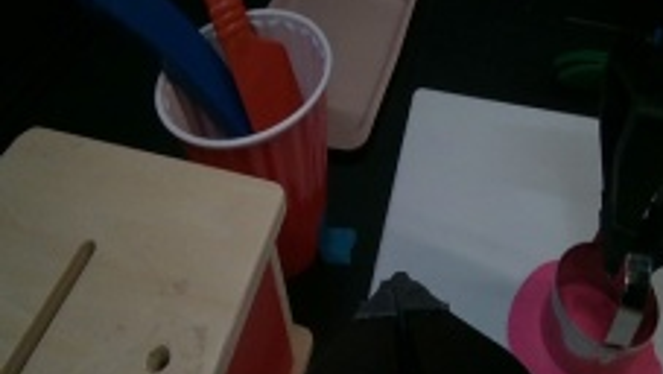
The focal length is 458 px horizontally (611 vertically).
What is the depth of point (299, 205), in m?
0.27
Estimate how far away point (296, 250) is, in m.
0.30
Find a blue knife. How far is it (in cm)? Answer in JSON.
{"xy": [147, 12], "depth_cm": 23.5}
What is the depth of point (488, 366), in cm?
8.8
